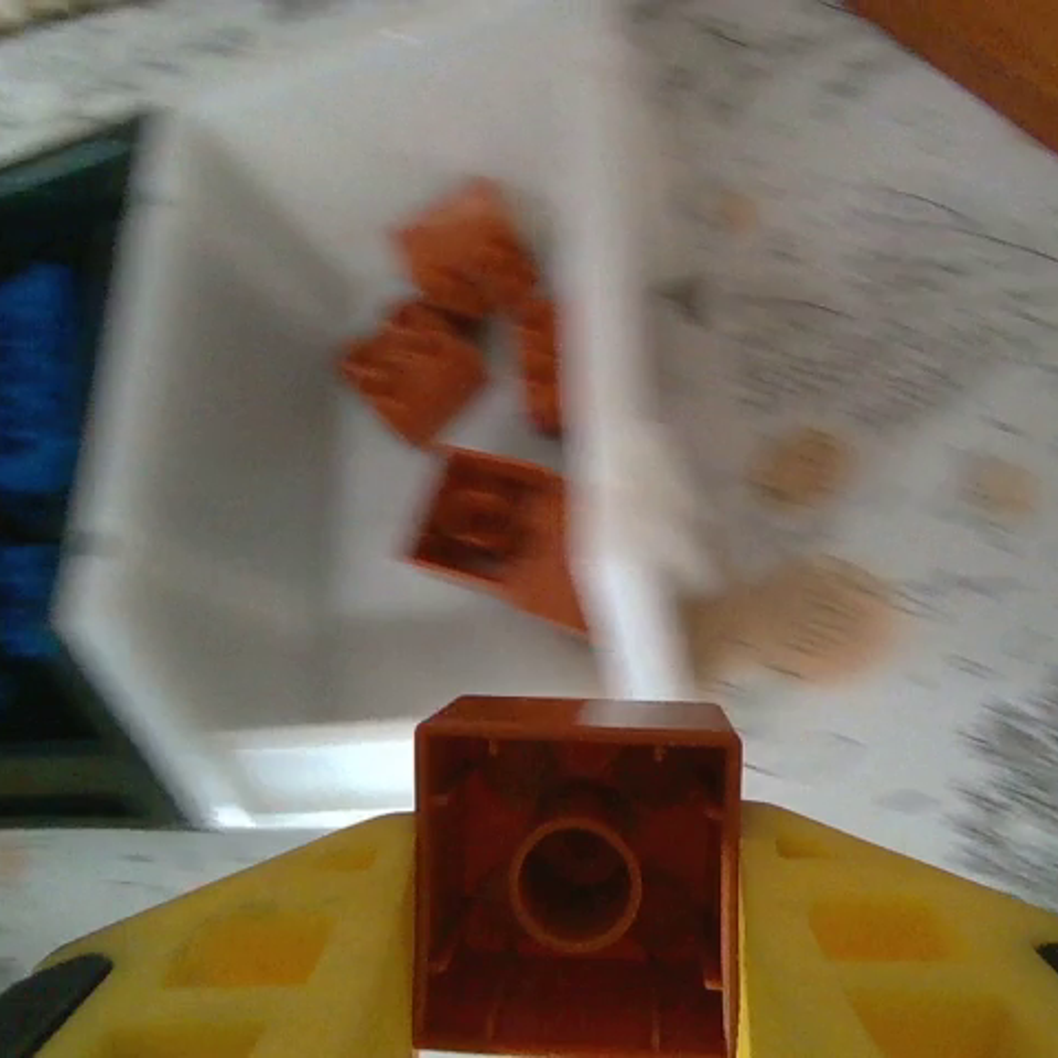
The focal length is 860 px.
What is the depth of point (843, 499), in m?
0.208
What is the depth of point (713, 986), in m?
0.080
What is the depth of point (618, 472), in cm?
14.4
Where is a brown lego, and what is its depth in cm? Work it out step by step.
Pixel: (576, 821)
Endpoints: (417, 874), (737, 879)
Size in the image = sqrt((737 - 417)^2 + (879 - 874)^2) = 320 px
True size: about 2.9 cm
Distance from the camera = focal length * true size / size in the image = 860 * 2.9 / 320 = 7.8 cm
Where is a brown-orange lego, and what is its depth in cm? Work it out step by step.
Pixel: (472, 265)
Endpoints: (439, 201), (493, 309)
Size in the image = sqrt((493 - 439)^2 + (309 - 201)^2) = 121 px
True size: about 3.3 cm
Distance from the camera = focal length * true size / size in the image = 860 * 3.3 / 121 = 23.5 cm
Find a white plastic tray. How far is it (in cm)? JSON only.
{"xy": [241, 607], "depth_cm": 21.2}
